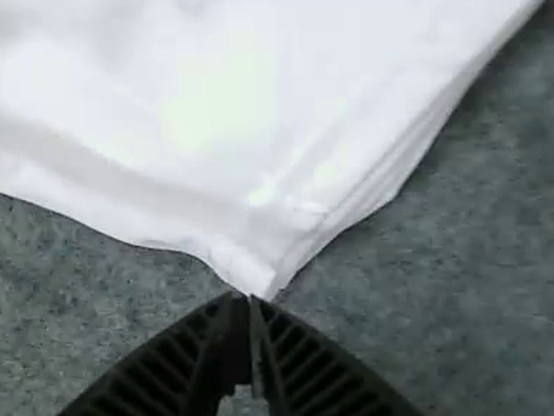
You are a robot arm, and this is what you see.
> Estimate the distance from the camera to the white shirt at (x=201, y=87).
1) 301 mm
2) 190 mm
2
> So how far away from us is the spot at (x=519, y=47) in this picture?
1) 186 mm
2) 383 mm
1
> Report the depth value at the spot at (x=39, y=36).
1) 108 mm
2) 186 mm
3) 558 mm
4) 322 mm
2
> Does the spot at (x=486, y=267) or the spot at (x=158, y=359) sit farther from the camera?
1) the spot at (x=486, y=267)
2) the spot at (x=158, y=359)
1
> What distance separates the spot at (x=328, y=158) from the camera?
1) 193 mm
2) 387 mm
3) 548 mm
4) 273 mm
1
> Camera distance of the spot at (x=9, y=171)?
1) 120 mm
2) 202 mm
2
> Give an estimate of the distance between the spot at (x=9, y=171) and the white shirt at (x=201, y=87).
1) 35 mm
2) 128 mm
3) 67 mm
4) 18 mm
3
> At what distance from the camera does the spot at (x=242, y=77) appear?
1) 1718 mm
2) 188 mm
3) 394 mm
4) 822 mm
2
